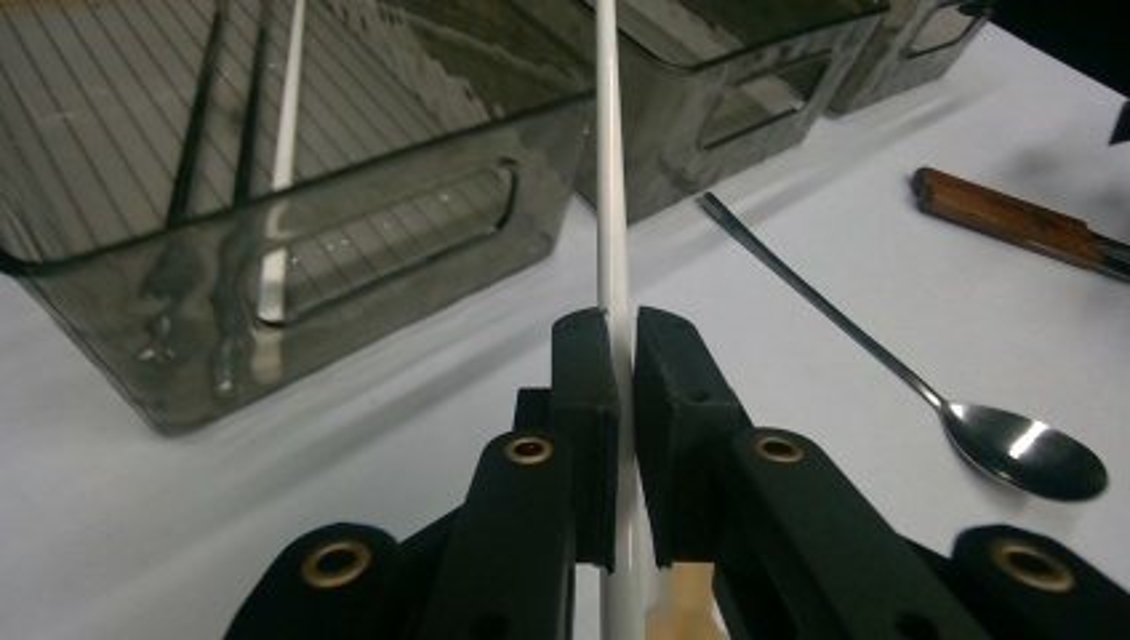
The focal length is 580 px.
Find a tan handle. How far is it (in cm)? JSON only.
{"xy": [958, 201], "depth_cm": 29.9}
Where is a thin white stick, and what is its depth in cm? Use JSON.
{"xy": [622, 582], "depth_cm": 8.5}
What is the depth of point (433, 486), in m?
0.17
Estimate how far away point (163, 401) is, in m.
0.15
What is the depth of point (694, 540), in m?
0.07
